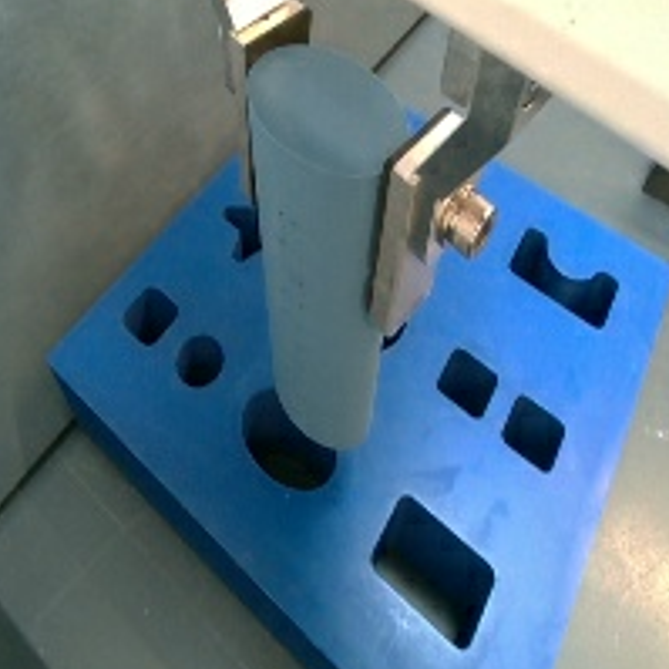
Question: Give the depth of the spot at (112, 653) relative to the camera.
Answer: Approx. 22.8 centimeters.

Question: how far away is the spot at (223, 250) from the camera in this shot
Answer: Approx. 27.4 centimeters.

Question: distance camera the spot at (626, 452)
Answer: Approx. 29.7 centimeters.

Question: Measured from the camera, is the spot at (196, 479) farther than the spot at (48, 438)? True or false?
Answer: False.

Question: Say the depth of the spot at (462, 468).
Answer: Approx. 22.8 centimeters.

